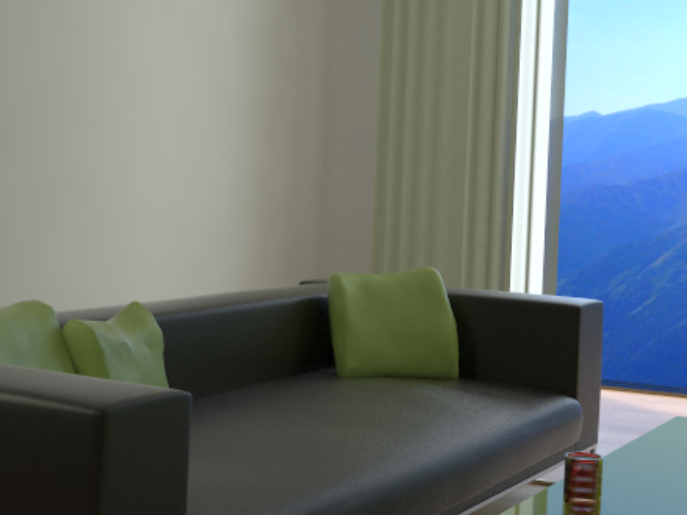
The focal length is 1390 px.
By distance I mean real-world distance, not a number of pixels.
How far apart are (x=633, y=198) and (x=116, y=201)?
7441mm

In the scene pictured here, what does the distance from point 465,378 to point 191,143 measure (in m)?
2.39

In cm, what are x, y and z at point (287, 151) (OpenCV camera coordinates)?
(-28, -54, 703)

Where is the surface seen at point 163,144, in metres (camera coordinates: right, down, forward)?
(-0.78, -0.49, 6.13)

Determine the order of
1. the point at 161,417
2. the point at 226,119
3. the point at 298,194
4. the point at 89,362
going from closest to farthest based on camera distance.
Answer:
the point at 161,417
the point at 89,362
the point at 226,119
the point at 298,194

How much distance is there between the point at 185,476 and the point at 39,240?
10.5 ft

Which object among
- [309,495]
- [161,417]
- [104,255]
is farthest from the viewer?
[104,255]

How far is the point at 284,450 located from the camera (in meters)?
3.20

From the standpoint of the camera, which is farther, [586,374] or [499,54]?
[499,54]

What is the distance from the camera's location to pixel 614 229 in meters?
12.4

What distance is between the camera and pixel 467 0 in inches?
267

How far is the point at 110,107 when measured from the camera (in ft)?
19.0

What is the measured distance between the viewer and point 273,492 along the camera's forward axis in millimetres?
2845

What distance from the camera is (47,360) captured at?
9.97 ft

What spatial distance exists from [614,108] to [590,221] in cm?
104

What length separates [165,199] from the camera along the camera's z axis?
617 centimetres

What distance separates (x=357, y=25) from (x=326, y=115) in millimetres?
498

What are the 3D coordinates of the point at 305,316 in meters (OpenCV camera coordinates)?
(-0.11, 0.18, 4.31)

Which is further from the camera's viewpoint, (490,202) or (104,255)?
(490,202)

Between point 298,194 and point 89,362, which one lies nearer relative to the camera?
point 89,362

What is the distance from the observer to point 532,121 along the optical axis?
667 centimetres

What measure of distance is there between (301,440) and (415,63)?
393 cm

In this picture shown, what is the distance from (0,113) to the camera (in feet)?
17.2
